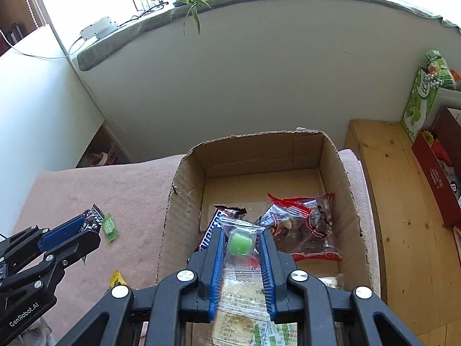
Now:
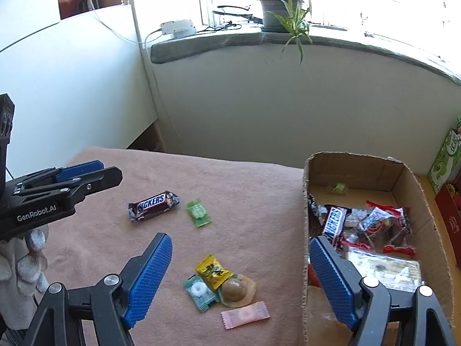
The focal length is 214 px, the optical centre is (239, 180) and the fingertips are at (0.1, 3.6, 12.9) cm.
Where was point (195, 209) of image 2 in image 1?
[106, 225]
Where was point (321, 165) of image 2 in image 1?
[208, 156]
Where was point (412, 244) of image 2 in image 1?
[337, 245]
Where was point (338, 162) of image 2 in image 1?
[229, 149]
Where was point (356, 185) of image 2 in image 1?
[267, 168]
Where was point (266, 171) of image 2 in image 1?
[167, 170]
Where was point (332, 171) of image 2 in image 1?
[226, 159]
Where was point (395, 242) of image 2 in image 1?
[307, 248]
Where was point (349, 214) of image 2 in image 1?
[244, 215]
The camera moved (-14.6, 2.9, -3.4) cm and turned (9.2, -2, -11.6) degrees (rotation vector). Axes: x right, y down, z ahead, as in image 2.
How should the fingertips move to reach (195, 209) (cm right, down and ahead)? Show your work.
Match in image 1: (106, 225)
Lens distortion: too large to triangulate
Estimated depth: about 31.2 cm
Right of the camera = (x - centre x) * depth / focal length = (195 - 239) * 31.2 / 214 = -6.4 cm
Down from the camera = (y - centre y) * depth / focal length = (209 - 180) * 31.2 / 214 = 4.2 cm
From the fingertips = (right, down, depth) - fingertips = (-6.4, 4.2, 31.2) - (0.1, 3.6, 12.9) = (-6.5, 0.6, 18.3) cm
If I closed now, would that point be between the fingertips? no
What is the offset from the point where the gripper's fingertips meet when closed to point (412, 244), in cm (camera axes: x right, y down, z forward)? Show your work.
Match in image 1: (337, 245)
Lens distortion: too large to triangulate
Estimated depth: about 21.2 cm
Right of the camera: about 23.7 cm
Down from the camera: about 8.7 cm
From the fingertips = (right, down, depth) - fingertips = (23.7, 8.7, 21.2) - (0.1, 3.6, 12.9) = (23.6, 5.1, 8.3) cm
If I closed now, would that point be between the fingertips? no
